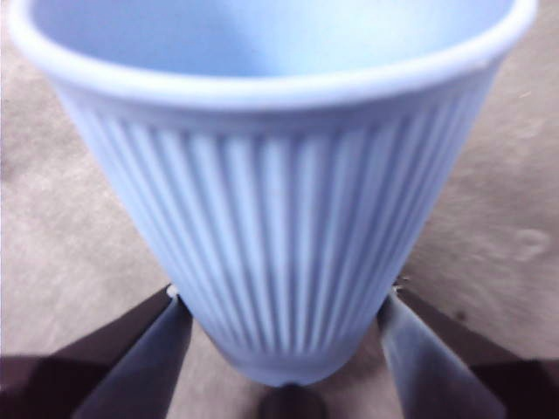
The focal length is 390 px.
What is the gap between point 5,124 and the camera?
0.270 metres

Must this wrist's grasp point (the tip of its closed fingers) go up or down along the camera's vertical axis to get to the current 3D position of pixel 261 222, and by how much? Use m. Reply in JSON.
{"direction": "up", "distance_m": 0.024}

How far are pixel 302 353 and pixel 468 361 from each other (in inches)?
1.53

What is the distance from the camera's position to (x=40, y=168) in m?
0.237

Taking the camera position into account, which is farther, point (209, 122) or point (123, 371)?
point (123, 371)

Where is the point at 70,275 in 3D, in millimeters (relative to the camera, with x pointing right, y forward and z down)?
(-103, 188, 32)

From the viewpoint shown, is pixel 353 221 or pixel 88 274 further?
pixel 88 274

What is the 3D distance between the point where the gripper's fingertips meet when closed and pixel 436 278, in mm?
64

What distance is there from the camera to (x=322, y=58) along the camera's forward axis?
10.7cm

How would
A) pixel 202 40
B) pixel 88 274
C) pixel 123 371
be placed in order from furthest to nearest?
pixel 88 274, pixel 202 40, pixel 123 371

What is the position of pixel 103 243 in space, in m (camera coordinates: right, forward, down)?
(-0.090, 0.195, 0.018)

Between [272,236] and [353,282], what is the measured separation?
0.023 metres

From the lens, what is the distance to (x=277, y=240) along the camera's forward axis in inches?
2.63

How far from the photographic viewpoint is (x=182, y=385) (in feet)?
0.494

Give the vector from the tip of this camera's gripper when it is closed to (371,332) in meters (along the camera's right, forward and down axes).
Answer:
(0.032, 0.016, 0.021)

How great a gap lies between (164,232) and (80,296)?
0.136 meters

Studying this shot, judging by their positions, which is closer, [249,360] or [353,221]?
[353,221]

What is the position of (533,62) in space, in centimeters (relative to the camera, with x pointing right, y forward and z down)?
(13.6, 21.8, -8.1)

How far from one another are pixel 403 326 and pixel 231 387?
7.5 cm

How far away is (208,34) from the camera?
10.3cm

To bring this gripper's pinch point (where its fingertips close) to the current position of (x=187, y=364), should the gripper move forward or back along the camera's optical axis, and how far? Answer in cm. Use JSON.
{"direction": "forward", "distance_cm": 2.1}

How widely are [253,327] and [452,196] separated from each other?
0.124 m

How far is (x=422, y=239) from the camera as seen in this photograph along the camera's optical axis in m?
0.168

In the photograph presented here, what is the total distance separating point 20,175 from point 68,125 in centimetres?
4.4

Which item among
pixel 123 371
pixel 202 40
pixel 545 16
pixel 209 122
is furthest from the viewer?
pixel 545 16

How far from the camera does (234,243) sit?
68mm

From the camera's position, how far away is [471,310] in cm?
14.8
